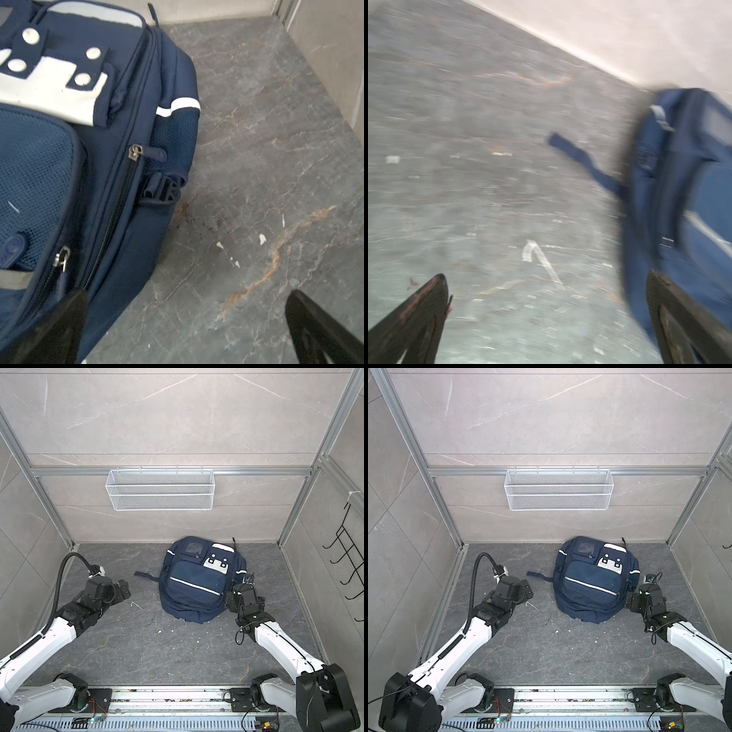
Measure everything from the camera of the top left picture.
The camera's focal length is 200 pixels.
**Question:** sideways + vertical offset from gripper axis to the zip slider located at (135, 152)
**Answer:** Left: 46 mm, then up: 27 mm.

**Question:** How much does the wrist need to advance for the fingertips to be even with the zip slider located at (135, 152)?
**Answer:** 116 mm.

**Question:** Break down the path from the hand to the student bag located at (3, 158) into its three gripper-frame parts.
**Answer:** Left: 132 mm, then up: 36 mm, then forward: 78 mm.

